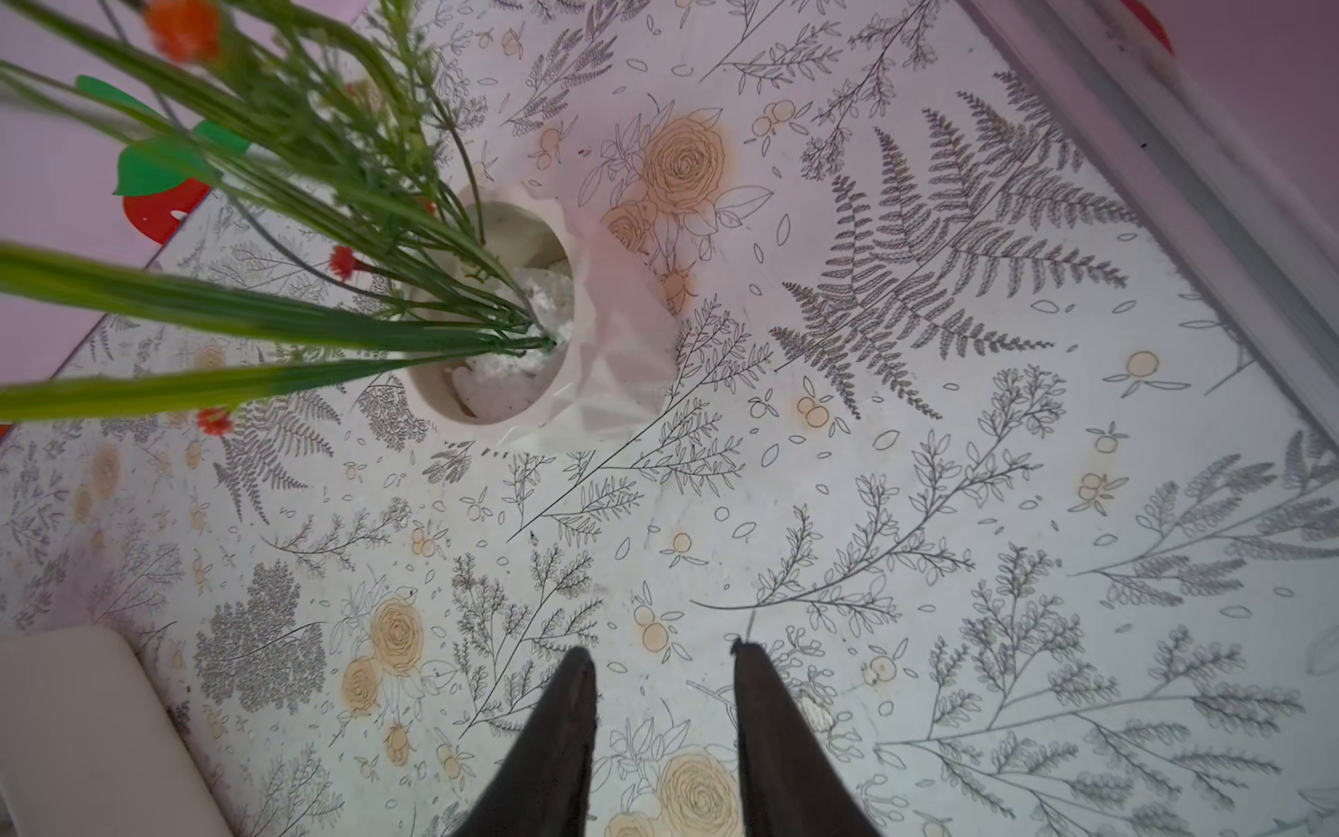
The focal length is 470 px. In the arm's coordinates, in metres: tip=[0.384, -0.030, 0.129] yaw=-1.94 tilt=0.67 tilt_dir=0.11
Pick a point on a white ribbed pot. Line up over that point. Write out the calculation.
White ribbed pot: pixel (602, 399)
Spot straight below the gripper: (754, 569)
Gap right in the picture ~ -0.041 m
Gap up in the picture ~ 0.062 m
Picture right, in the arm's axes = (cos(yaw), sin(yaw)) = (cos(-1.94), sin(-1.94)) = (-0.361, -0.933)
Picture up, in the arm's axes = (-sin(yaw), cos(yaw)) = (0.933, -0.361)
Move = gap right * picture right + gap up * picture up = -0.041 * (-0.361, -0.933) + 0.062 * (0.933, -0.361) = (0.073, 0.016) m
Target = tip + move = (0.384, -0.030) + (0.073, 0.016) = (0.457, -0.014) m
Distance to move = sqrt(0.073**2 + 0.016**2) = 0.075 m
Already lined up (within 0.02 m)? 0.075 >= 0.02, so no
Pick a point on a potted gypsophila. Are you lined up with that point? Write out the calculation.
Potted gypsophila: pixel (523, 321)
Spot straight below the gripper: (754, 569)
Gap right in the picture ~ -0.067 m
Gap up in the picture ~ 0.088 m
Picture right, in the arm's axes = (cos(yaw), sin(yaw)) = (cos(-1.94), sin(-1.94)) = (-0.361, -0.933)
Picture up, in the arm's axes = (-sin(yaw), cos(yaw)) = (0.933, -0.361)
Move = gap right * picture right + gap up * picture up = -0.067 * (-0.361, -0.933) + 0.088 * (0.933, -0.361) = (0.106, 0.031) m
Target = tip + move = (0.384, -0.030) + (0.106, 0.031) = (0.490, 0.001) m
Distance to move = sqrt(0.106**2 + 0.031**2) = 0.110 m
Lined up (within 0.02 m)? 0.110 >= 0.02, so no
